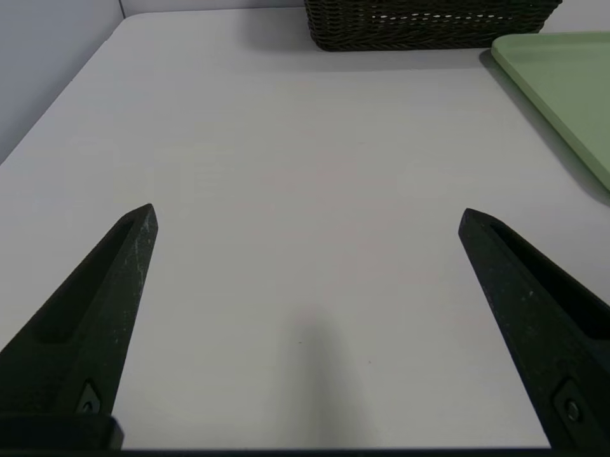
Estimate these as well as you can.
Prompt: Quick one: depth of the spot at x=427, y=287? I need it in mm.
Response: 218 mm

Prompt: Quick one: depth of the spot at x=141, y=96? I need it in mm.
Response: 376 mm

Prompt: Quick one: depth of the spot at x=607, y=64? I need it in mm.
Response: 413 mm

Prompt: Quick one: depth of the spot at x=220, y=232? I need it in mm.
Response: 246 mm

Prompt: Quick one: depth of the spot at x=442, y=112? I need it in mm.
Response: 350 mm

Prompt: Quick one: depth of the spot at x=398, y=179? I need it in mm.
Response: 284 mm

